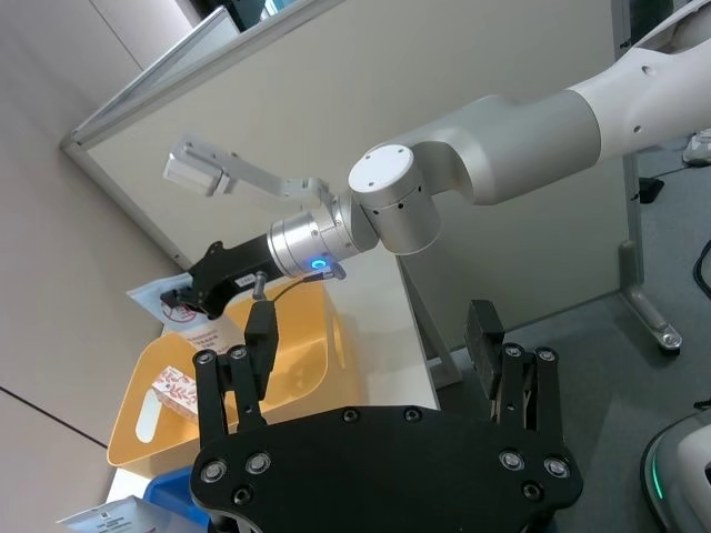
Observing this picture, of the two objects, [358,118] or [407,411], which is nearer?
[407,411]

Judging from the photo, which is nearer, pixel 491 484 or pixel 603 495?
pixel 491 484

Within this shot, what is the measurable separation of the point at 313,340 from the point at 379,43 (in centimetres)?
53.1

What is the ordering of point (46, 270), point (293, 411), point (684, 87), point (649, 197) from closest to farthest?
point (684, 87)
point (293, 411)
point (46, 270)
point (649, 197)

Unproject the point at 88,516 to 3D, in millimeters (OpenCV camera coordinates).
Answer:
(-225, 211, 365)

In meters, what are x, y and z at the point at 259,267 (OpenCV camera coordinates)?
(-0.089, 0.000, 0.408)

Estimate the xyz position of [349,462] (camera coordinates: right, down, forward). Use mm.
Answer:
(-1, 50, 112)

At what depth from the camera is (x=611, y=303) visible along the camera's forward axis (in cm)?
145.6

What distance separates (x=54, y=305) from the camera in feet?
2.376

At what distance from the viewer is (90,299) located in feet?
2.626

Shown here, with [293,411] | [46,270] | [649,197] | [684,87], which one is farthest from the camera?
[649,197]

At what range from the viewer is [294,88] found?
80.2cm

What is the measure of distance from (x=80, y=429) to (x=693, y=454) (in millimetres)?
1090

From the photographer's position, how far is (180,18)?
1.769 meters

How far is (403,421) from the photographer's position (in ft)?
0.401

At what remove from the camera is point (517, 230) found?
3.575ft

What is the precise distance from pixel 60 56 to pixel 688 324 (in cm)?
178.1

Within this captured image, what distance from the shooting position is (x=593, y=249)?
1.163m

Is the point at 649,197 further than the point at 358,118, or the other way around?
the point at 649,197

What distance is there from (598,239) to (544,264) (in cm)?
14.7

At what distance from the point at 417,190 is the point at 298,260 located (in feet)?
0.403

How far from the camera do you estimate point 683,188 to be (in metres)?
1.765

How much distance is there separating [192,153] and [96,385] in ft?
2.008
